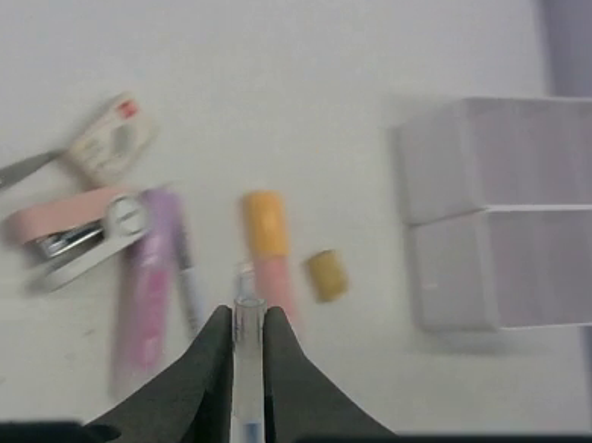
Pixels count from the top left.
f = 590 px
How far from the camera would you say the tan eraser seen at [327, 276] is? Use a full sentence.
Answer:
The z-distance from the camera to the tan eraser seen at [327, 276] is 0.420m.
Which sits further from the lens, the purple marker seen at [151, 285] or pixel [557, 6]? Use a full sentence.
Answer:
Comparing how far pixel [557, 6] and the purple marker seen at [151, 285] are from the camera, the farther is pixel [557, 6].
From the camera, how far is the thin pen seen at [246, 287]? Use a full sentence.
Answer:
The camera sees the thin pen seen at [246, 287] at a depth of 0.384m.
